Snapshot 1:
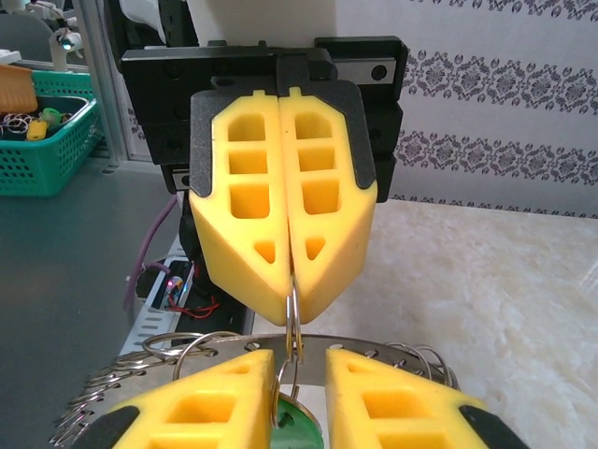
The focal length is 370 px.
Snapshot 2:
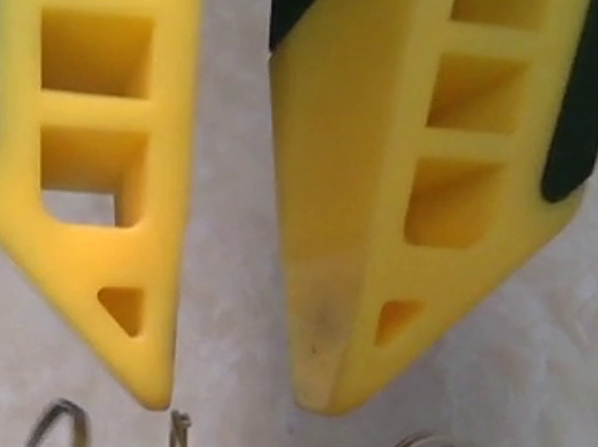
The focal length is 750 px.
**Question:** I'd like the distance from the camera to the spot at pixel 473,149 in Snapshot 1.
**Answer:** Approximately 26.5 inches.

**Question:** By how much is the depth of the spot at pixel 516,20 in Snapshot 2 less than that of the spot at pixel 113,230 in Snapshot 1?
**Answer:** 17.0 inches.

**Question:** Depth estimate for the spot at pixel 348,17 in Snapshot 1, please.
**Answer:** Approximately 21.7 inches.

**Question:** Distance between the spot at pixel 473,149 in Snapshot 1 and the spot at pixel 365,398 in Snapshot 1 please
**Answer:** Approximately 27.6 inches.

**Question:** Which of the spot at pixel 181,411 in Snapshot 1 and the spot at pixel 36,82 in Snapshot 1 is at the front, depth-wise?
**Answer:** The spot at pixel 181,411 in Snapshot 1.

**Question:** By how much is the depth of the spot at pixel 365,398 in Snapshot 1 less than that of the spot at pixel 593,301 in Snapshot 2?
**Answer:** 17.3 inches.

